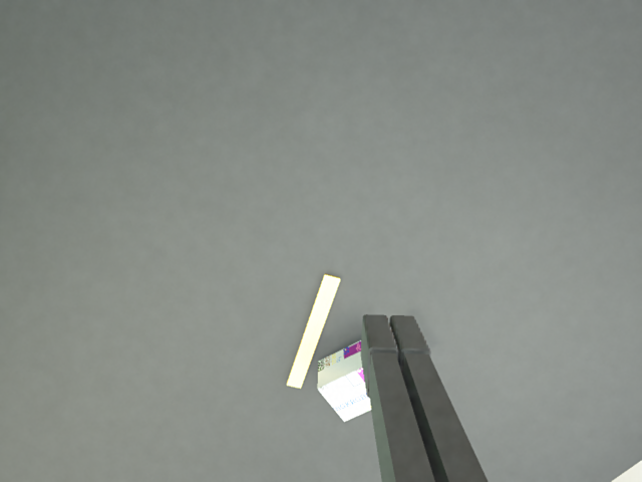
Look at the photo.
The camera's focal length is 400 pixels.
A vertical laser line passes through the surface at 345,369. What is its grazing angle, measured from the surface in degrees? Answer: 1°
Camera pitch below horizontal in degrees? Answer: 66°
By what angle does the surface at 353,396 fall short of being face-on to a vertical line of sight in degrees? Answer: 0°
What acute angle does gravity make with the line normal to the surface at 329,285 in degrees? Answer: 0°
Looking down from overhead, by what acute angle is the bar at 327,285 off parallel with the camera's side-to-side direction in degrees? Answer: 73°
